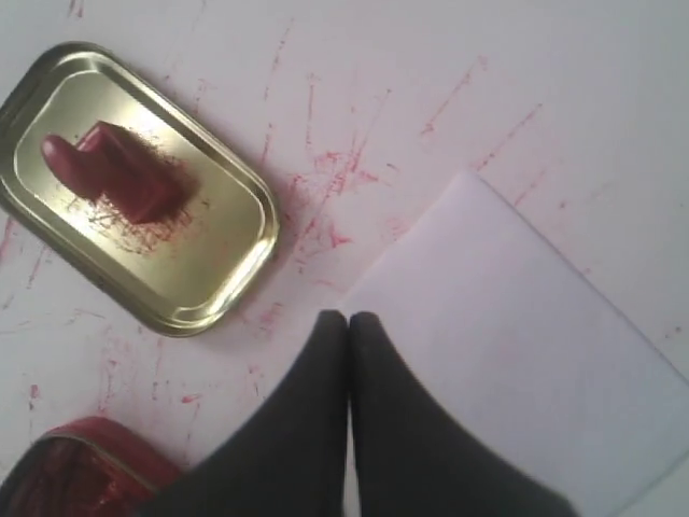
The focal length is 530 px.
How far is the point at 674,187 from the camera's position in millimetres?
227

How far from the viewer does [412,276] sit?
23.4cm

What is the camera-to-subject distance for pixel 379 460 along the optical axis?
2.71 inches

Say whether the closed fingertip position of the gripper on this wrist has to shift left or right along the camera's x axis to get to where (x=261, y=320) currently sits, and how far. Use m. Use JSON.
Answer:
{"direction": "left", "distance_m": 0.036}

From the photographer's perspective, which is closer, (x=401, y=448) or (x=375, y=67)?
(x=401, y=448)

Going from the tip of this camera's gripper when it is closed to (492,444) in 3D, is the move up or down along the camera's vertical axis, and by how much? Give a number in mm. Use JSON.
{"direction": "down", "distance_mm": 58}

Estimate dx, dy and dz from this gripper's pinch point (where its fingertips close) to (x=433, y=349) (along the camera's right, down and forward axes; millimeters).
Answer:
(40, 18, 113)

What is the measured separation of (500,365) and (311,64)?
0.513 ft

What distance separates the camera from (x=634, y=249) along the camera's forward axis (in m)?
0.228

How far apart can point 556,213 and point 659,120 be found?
0.191ft

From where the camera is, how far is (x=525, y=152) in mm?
231

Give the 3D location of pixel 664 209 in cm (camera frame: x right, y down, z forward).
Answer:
(13.6, -1.1, 22.7)

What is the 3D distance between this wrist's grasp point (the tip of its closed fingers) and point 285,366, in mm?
124

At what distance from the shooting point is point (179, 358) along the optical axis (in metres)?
0.241

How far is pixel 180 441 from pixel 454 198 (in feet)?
0.537

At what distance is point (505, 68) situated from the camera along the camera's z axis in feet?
0.763

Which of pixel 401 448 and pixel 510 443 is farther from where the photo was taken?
pixel 510 443

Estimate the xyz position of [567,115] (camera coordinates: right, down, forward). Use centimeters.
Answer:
(9.7, -5.1, 23.0)

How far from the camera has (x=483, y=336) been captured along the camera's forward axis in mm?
231

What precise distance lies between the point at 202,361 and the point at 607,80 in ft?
0.708

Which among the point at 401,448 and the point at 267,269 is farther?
the point at 267,269

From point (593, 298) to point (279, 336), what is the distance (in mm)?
137

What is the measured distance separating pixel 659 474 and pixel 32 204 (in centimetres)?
29.8

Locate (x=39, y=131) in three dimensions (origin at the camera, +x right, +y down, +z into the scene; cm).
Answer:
(-13.9, -4.7, 24.5)

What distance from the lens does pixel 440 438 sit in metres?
0.073
